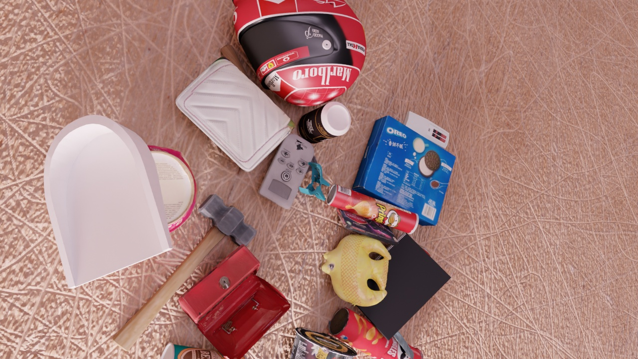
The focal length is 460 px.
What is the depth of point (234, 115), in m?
0.851
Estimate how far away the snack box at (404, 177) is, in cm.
113.2
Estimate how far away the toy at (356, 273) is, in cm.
102.5
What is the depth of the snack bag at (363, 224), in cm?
106.2
